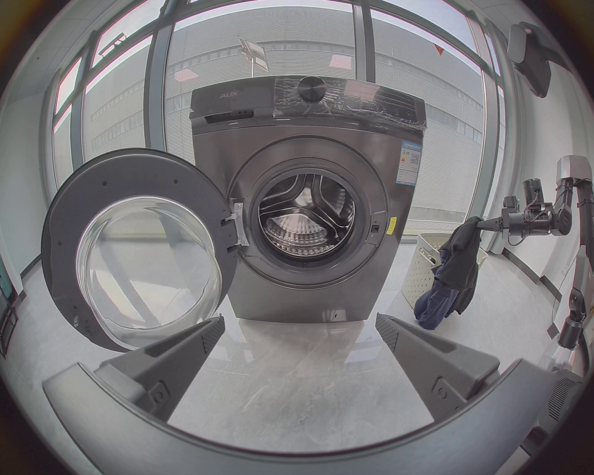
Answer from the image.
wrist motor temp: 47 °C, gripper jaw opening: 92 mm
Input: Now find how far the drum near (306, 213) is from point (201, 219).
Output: 47.1 cm.
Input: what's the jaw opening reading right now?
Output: The gripper jaw opening reads 92 mm.
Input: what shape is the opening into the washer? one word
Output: Round
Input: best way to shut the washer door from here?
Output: Push gently on the free edge away from the hinge and let it swing closed without forcing it.
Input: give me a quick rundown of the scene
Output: A grey front-loading washing machine stands open in front of tall windows, with the gripper's two jaws in the foreground. On the right, another robot arm is holding dark fabric by a light-coloured laundry basket.
